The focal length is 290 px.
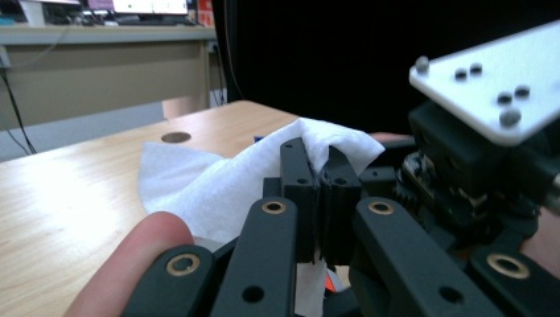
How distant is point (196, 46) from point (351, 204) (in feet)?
6.172

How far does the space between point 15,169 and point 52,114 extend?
119.3 centimetres

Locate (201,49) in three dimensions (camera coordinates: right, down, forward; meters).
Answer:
(-0.487, -0.678, 1.779)

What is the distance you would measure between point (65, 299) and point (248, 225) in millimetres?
236

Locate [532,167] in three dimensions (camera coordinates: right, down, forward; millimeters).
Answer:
(94, 3, 105)

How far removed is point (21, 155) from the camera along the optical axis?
4.247 feet

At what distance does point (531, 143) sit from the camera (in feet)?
0.352

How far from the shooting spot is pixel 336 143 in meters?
0.105

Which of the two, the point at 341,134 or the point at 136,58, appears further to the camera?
the point at 136,58

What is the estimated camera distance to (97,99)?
4.699 ft

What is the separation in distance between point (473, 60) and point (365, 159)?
67 millimetres

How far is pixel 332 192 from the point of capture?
0.264ft

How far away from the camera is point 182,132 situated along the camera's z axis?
0.511 meters

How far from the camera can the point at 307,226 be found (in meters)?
0.082

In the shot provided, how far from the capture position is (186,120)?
56.3 centimetres

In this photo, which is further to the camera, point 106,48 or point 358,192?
point 106,48

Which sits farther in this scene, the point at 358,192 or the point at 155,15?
the point at 155,15

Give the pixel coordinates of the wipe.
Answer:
(218, 178)
